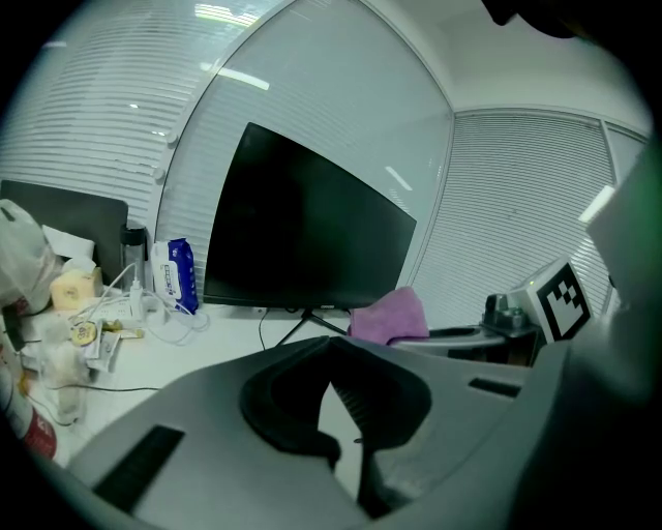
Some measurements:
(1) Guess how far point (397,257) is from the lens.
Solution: 0.541m
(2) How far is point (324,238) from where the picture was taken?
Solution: 0.364m
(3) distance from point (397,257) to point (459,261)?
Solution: 0.626m
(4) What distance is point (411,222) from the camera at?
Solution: 0.529m
